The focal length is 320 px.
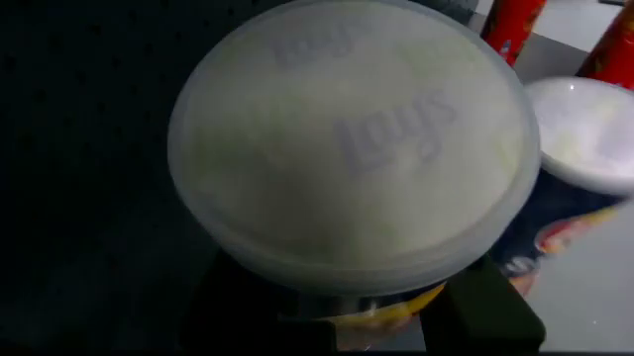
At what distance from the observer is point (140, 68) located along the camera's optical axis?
0.897 feet

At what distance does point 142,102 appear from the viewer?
28.3 cm

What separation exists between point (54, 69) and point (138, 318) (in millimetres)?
229

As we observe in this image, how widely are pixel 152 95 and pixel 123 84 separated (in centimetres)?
2.4

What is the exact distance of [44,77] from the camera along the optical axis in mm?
237

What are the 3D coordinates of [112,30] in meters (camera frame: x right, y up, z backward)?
(-0.156, 0.117, -0.250)

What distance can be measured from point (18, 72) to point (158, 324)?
23.6 centimetres

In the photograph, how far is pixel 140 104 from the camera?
282 mm

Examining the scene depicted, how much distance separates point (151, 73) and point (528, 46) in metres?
0.587

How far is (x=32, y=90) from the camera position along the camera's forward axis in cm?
23.5

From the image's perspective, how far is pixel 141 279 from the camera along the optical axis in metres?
0.330

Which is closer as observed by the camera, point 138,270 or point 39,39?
point 39,39

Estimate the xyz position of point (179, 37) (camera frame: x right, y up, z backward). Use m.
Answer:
(-0.117, 0.125, -0.281)

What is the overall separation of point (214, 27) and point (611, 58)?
464 mm

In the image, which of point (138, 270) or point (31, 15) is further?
point (138, 270)

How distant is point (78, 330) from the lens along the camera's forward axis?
30.2cm

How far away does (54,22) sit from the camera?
8.96 inches

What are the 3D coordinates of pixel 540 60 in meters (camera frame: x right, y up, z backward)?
(0.368, 0.199, -0.530)

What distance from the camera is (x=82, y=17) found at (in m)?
0.236

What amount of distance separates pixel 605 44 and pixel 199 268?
1.782 feet
